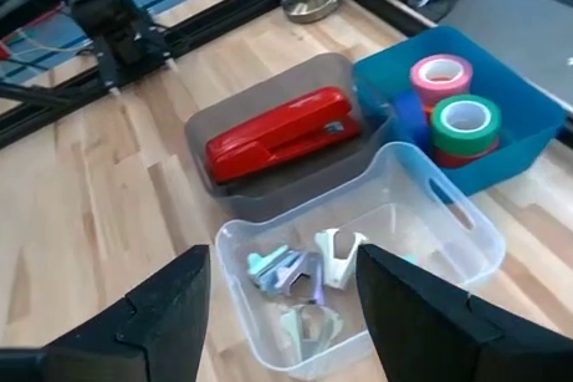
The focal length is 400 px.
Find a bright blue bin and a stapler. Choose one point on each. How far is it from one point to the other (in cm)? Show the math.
Bright blue bin: at (532, 120), depth ≈ 37.5 cm
Stapler: at (281, 138), depth ≈ 44.2 cm
Difference across the image ≈ 23.3 cm
Depth difference = 44.2 − 37.5 = 6.7 cm
Total distance = √(difference across the image² + depth difference²) = √(23.3² + 6.7²) = 24.2 cm
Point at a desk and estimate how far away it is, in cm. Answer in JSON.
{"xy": [96, 217], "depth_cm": 52.6}
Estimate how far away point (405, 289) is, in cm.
7.9
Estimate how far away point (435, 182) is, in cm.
35.8
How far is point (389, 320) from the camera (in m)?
0.09
